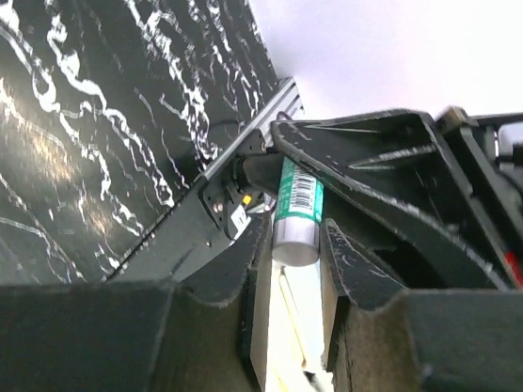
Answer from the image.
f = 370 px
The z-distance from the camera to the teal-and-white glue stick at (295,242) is five inches.
